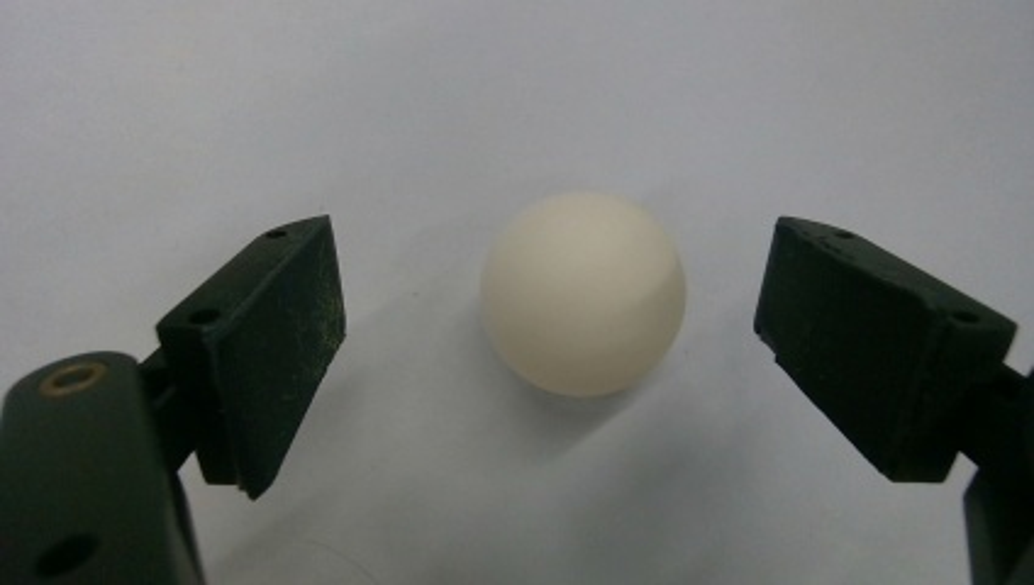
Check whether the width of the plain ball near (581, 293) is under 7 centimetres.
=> Yes.
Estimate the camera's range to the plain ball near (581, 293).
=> ~8.9 centimetres.
